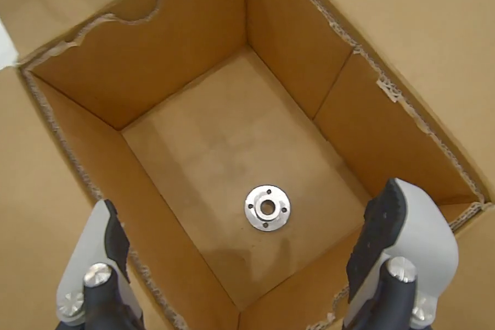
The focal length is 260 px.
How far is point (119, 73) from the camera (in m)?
0.27
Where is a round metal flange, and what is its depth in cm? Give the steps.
Pixel: (268, 207)
Edges: (267, 185), (267, 231)
Size in the image = 231 − 185 = 46 px
Real size ≈ 5.7 cm
Distance from the camera = focal length × real size / size in the image = 260 × 5.7 / 46 = 32.2 cm
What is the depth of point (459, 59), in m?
0.18
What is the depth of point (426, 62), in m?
0.18
